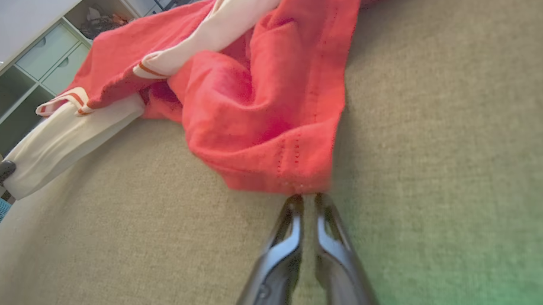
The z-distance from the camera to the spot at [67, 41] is 2016 mm.
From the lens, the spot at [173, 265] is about 144 mm away.
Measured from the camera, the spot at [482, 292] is 69 mm away.
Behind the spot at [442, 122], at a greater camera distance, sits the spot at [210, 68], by 45 mm.
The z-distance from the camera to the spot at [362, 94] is 132 mm.
